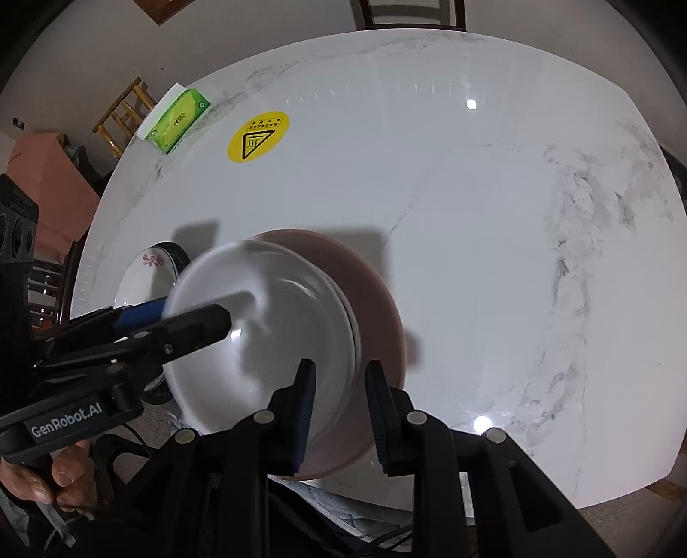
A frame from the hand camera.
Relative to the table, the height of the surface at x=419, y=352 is 0.0in.
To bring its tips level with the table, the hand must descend 3.2in.
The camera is 8.3in above the table.
